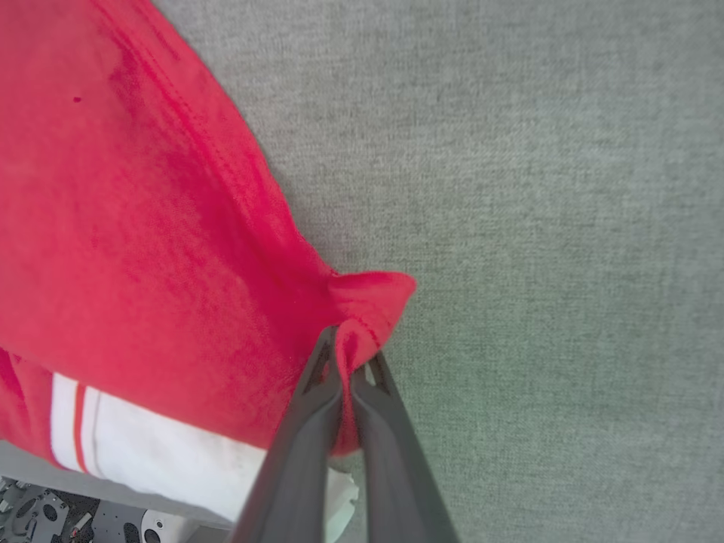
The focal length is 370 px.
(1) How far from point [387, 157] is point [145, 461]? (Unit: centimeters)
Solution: 12.6 centimeters
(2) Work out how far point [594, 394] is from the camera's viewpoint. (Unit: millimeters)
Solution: 118 millimeters
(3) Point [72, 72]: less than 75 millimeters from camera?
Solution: No
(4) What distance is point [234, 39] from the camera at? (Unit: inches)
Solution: 4.5 inches
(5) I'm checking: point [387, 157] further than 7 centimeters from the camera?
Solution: Yes
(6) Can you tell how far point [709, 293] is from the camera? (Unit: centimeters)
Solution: 10.8 centimeters
